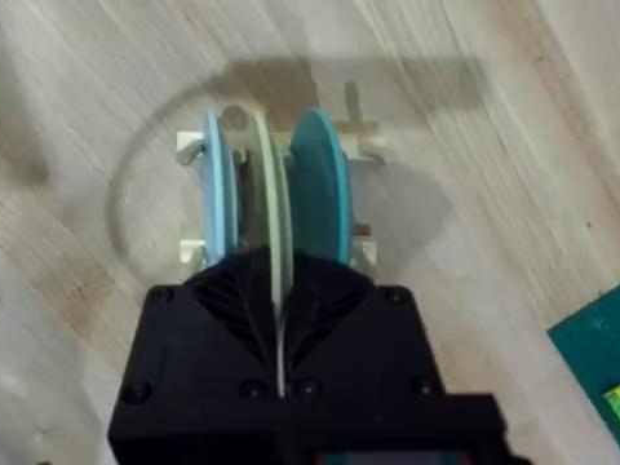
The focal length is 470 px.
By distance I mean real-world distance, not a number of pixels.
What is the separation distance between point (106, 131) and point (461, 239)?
243 mm

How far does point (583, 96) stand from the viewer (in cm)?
31.2

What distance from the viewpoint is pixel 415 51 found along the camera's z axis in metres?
0.292

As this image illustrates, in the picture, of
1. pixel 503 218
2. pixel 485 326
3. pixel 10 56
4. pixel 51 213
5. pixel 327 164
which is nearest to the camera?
pixel 327 164

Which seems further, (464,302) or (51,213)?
(464,302)

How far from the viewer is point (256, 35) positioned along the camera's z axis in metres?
0.279

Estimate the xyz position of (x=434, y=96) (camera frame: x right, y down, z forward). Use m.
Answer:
(0.077, -0.085, 0.301)

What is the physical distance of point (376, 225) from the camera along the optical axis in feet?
1.052

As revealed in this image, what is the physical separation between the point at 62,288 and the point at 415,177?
0.247 metres

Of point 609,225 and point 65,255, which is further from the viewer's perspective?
point 609,225

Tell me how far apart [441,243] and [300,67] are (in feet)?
0.492

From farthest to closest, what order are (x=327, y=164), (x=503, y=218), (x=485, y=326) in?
(x=485, y=326) → (x=503, y=218) → (x=327, y=164)

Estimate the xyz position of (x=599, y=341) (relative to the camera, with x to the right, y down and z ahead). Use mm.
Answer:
(212, 80, 364)

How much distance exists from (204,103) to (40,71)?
0.324 feet

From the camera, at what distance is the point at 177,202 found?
30.1 cm

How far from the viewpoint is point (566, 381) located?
37.3 cm

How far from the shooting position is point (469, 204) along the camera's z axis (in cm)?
32.4

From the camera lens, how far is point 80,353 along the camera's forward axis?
32.3 centimetres

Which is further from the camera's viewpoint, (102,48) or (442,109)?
(442,109)

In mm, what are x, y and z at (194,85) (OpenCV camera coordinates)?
(-71, -89, 282)

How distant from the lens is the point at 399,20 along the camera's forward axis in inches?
11.25

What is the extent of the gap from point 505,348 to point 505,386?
3.3cm

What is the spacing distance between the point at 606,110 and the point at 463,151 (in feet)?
0.310
